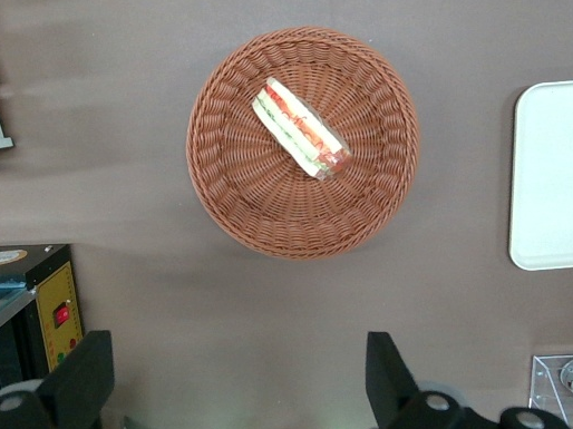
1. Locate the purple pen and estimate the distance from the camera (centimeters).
I can't spot any purple pen.
